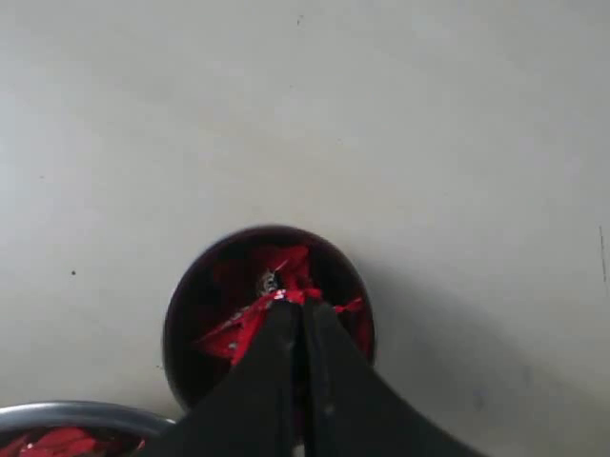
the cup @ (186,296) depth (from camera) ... 14.9 centimetres.
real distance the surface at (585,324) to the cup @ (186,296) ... 19.1 centimetres.
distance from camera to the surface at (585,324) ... 22.7 centimetres.
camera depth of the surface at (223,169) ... 22.6 centimetres.
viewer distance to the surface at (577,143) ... 23.9 centimetres.
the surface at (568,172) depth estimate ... 23.7 centimetres.
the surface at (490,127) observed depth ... 23.7 centimetres.
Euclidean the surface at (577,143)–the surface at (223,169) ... 17.7 centimetres.
